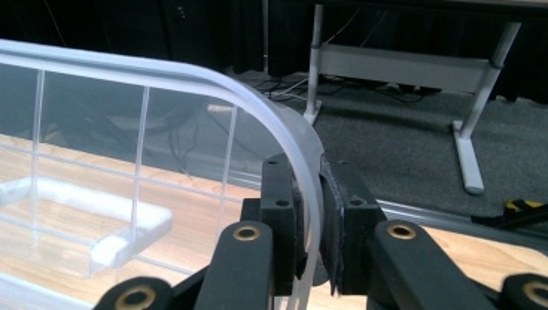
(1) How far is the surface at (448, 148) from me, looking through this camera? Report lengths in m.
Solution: ~1.505 m
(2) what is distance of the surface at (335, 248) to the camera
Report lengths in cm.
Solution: ~8.0 cm
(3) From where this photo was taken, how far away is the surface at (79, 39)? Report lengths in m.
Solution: ~1.325 m
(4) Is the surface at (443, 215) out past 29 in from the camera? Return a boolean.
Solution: true
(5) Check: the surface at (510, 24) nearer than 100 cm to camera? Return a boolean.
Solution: false
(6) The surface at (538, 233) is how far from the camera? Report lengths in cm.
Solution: ~111.2 cm
